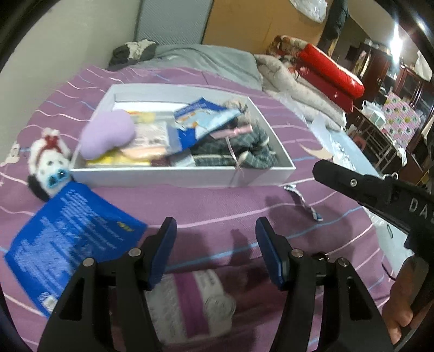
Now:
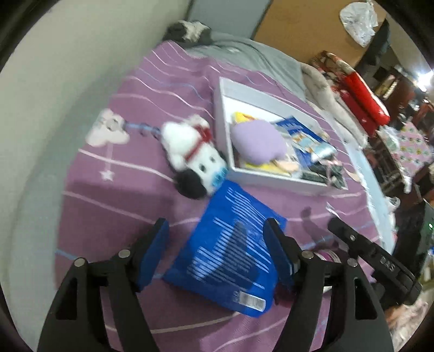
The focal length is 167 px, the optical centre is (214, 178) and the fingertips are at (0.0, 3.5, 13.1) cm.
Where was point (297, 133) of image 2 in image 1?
[190, 112]
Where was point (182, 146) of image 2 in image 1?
[33, 156]
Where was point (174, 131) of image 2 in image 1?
[34, 145]
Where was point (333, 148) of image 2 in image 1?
[238, 113]
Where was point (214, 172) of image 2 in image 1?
[49, 175]
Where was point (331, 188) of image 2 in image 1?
[248, 171]
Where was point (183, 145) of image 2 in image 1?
[34, 155]
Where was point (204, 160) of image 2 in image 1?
[42, 165]
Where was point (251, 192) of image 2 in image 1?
[101, 192]
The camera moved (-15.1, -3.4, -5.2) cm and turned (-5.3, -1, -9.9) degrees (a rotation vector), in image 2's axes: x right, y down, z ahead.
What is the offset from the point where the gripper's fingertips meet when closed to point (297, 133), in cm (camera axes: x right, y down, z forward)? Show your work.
Same point in image 1: (190, 112)
Lens distortion: too large to triangulate
Estimated depth ≈ 25.1 cm
Right of the camera ≈ 13.9 cm
Down from the camera ≈ -7.6 cm
From the fingertips = (right, down, depth) - fingertips = (13.9, -7.6, 25.1) - (0.0, 3.5, 13.1) = (13.9, -11.1, 12.0) cm
Would the fingertips close on that exact spot? no
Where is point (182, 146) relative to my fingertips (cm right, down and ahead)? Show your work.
Same point in image 1: (33, 156)
Lens distortion: too large to triangulate
Estimated depth ≈ 14.0 cm
Right of the camera ≈ -2.8 cm
Down from the camera ≈ -2.8 cm
From the fingertips = (right, down, depth) - fingertips = (-2.8, -2.8, 14.0) - (0.0, 3.5, 13.1) = (-2.8, -6.3, 0.9) cm
Would the fingertips close on that exact spot? no
